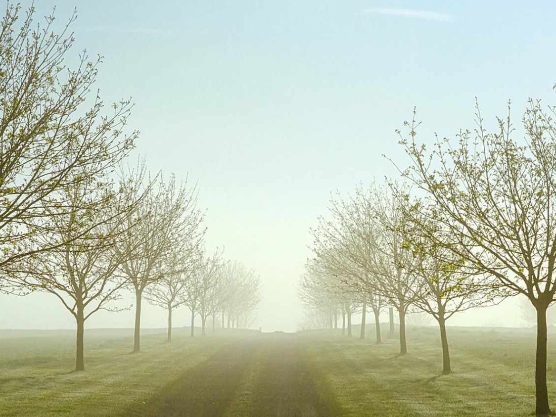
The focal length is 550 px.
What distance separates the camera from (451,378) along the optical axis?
25.0 metres

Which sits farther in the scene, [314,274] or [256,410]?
[314,274]

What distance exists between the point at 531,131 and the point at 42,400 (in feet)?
59.0

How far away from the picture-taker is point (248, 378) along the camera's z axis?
25621 mm

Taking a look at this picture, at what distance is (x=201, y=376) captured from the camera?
1022 inches

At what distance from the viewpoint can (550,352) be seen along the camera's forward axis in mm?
37407

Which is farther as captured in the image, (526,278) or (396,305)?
(396,305)

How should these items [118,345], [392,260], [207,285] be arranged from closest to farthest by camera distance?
[392,260], [118,345], [207,285]

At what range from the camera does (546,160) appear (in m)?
17.6

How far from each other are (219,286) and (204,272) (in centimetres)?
1734

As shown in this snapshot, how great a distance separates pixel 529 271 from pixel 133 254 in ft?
71.6

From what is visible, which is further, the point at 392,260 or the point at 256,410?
the point at 392,260

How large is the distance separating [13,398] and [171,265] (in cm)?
2002

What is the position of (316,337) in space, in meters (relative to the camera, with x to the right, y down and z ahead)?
(4.28, 14.87, 63.63)

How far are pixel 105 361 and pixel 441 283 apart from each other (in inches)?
750

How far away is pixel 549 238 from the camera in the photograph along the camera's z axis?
1737 centimetres

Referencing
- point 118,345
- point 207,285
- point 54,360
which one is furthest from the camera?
point 207,285

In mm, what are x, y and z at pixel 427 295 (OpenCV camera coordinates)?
(7259, 4280, 27795)

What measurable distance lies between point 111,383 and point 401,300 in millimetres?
18168

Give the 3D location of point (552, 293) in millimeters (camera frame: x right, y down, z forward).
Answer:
(8252, 2581, 17487)

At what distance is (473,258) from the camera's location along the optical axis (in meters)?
17.6

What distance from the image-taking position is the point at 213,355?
36.8 meters

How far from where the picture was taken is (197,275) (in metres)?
58.1
